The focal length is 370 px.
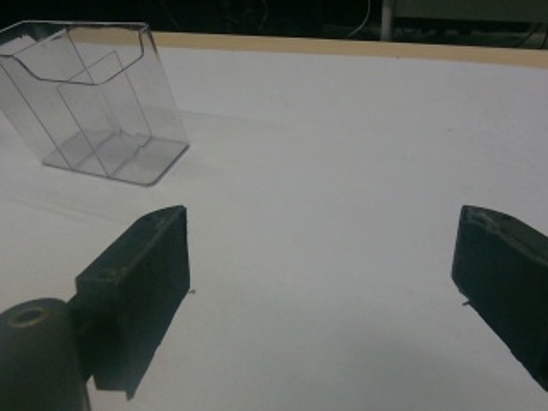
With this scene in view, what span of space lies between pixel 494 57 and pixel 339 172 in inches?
10.16

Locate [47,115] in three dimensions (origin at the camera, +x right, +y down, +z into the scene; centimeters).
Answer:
(-16.3, -6.5, 27.2)

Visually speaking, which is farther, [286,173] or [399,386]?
[286,173]

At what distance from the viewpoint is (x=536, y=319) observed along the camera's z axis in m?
0.07

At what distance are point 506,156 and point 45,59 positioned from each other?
0.36 m

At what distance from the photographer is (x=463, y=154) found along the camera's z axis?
269mm

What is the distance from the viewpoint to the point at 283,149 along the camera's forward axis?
0.30 metres

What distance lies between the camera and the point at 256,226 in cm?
24.7

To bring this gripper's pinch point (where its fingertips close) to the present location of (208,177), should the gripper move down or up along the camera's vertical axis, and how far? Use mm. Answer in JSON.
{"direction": "up", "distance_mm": 28}

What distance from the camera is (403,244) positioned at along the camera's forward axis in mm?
220

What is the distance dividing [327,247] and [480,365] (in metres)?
0.10

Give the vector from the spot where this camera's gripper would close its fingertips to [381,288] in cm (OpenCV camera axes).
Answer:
(4.6, 3.9, 8.9)

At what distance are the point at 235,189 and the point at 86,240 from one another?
0.11 m

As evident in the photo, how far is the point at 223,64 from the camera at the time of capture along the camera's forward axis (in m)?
0.44

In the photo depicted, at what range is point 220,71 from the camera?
0.42 m

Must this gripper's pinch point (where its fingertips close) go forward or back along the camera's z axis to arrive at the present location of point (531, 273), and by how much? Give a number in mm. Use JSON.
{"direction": "back", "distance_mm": 43}

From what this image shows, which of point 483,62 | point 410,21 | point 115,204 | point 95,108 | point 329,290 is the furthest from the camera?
point 410,21

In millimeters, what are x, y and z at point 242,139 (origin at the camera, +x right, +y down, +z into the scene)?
(-27, -57, 322)

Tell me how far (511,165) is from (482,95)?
0.10 m

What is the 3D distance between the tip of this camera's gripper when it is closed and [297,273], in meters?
0.11

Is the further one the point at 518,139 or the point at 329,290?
the point at 518,139

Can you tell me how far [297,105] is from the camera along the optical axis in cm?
35.0

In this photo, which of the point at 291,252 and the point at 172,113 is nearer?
the point at 291,252

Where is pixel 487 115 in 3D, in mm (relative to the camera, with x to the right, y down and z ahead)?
(176, -74, 299)

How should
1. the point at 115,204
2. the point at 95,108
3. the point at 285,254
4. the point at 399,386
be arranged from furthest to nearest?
the point at 115,204, the point at 95,108, the point at 285,254, the point at 399,386

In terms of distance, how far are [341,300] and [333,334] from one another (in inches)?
0.79

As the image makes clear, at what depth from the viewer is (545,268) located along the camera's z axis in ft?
0.22
